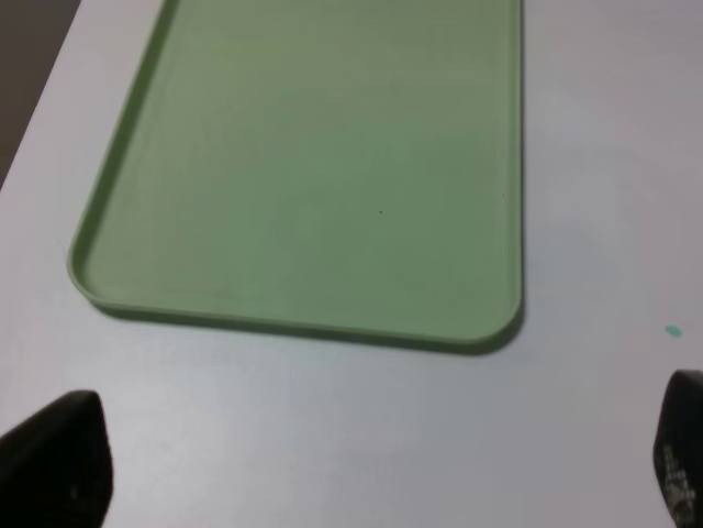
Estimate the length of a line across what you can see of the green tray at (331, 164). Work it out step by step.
Actual span ≈ 27.0 cm
Edges: (99, 176), (522, 176)
Apparent span = 522 − 99 = 423 px
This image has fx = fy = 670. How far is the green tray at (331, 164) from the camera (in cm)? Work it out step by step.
Distance = focal length × actual span ÷ apparent span = 670 × 27.0 ÷ 423 = 42.8 cm
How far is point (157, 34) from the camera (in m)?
0.495
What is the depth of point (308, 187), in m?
0.429
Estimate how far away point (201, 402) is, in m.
0.358
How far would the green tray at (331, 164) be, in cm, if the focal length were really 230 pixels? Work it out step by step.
Distance = focal length × actual span ÷ apparent span = 230 × 27.0 ÷ 423 = 14.7 cm
